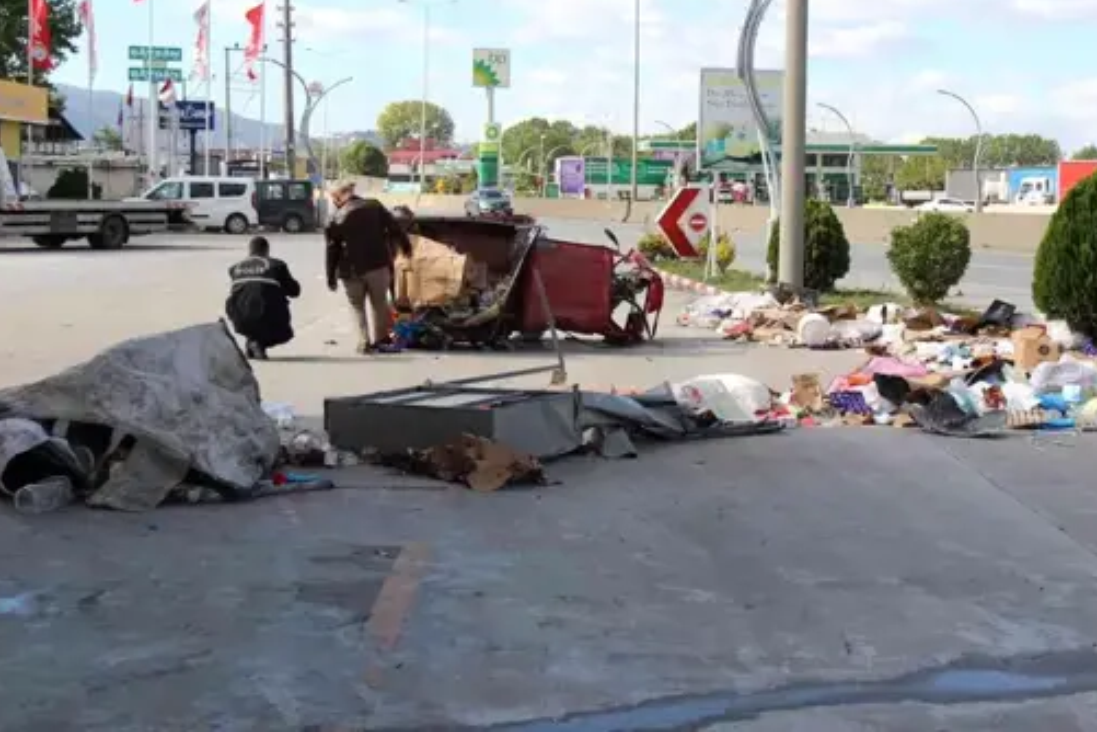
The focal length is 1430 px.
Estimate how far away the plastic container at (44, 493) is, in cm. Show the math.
Opposite edges: (13, 505), (74, 488)
Real span ≈ 31.5 cm
Apparent span = √((74 − 13)² + (505 − 488)²) = 63 px
Distance from the camera = focal length × real span / apparent span = 1430 × 31.5 / 63 = 715.0 cm
